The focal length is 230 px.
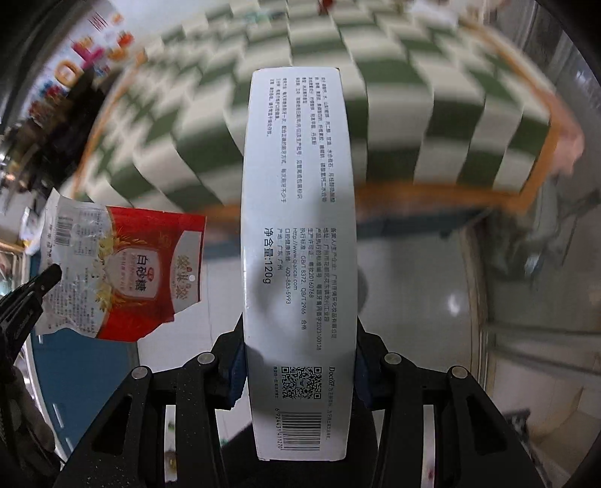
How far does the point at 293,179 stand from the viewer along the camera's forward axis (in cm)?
9.0

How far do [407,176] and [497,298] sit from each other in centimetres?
81.9

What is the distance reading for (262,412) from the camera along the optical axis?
87mm

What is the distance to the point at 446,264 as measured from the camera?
0.84 meters

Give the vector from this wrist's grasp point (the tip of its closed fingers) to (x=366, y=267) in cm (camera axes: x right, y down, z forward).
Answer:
(25.5, -0.1, 76.8)

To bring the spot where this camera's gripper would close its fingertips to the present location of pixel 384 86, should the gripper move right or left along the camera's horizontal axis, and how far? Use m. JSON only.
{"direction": "right", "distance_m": 0.077}

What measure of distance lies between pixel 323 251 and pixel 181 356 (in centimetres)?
117.7

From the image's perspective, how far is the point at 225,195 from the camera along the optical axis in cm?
30.8

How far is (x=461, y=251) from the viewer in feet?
2.73

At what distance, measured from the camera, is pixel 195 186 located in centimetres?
28.1

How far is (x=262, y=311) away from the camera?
0.293 ft

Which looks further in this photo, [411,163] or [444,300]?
[444,300]

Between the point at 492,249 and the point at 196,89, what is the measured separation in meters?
1.07

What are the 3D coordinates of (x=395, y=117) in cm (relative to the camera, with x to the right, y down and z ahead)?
(9.3, -14.0, 18.6)

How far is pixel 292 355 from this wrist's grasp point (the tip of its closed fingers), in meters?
0.04

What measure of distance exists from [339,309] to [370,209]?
0.963 feet

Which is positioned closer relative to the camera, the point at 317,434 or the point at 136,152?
the point at 317,434

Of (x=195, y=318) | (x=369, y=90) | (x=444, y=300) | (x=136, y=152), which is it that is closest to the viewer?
(x=369, y=90)

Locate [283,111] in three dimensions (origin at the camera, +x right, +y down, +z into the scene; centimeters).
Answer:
(-0.8, -6.7, 9.0)

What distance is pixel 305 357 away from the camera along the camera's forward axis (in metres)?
0.09

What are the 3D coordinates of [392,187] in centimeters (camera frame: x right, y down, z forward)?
(13.1, -10.3, 30.7)

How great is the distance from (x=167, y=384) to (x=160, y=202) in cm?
32.1

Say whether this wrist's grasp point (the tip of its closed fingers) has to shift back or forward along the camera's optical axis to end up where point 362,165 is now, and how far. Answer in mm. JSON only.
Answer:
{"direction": "forward", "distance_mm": 135}

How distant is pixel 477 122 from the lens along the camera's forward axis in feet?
0.56

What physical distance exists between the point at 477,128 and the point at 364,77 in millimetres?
147

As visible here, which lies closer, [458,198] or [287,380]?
[287,380]

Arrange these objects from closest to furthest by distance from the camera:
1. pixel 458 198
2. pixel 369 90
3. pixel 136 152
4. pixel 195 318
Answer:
1. pixel 369 90
2. pixel 136 152
3. pixel 458 198
4. pixel 195 318
